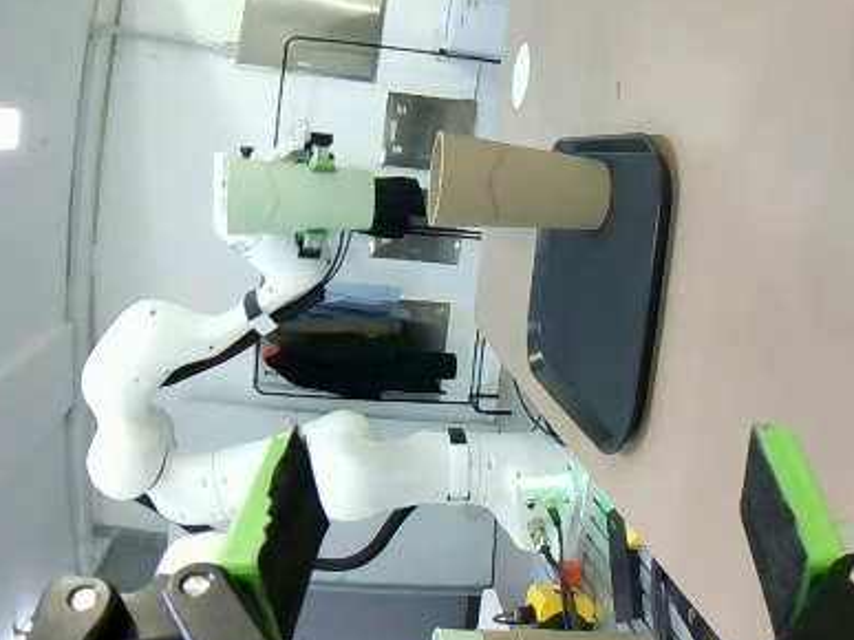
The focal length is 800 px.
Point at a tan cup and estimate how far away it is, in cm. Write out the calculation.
Pixel: (488, 184)
Edges: (431, 179), (610, 183)
Size in the image = √((610 − 431)² + (183 − 179)²) = 179 px
True size ≈ 16.1 cm
Distance = focal length × true size / size in the image = 800 × 16.1 / 179 = 72.0 cm
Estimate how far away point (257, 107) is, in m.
4.349
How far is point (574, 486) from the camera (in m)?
1.113
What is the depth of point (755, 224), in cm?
47.3
